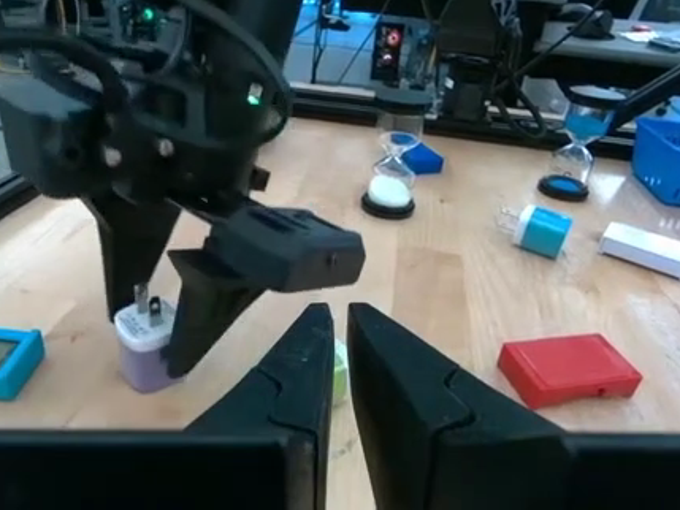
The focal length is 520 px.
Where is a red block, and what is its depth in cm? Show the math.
Position in the image: (560, 369)
Edge pixels: (507, 377), (629, 363)
Span in the image = sqrt((629 - 507)**2 + (377 - 363)**2) = 123 px
Actual span ~ 6.5 cm
Distance = focal length * actual span / span in the image = 520 * 6.5 / 123 = 27.5 cm
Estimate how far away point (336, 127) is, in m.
0.63
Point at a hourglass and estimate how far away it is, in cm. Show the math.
Position in the image: (595, 100)
Edge pixels: (566, 199), (595, 87)
Span in the image = sqrt((595 - 566)**2 + (199 - 87)**2) = 116 px
Actual span ~ 10.3 cm
Distance = focal length * actual span / span in the image = 520 * 10.3 / 116 = 46.2 cm
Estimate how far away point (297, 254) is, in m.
0.17
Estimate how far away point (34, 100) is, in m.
0.18
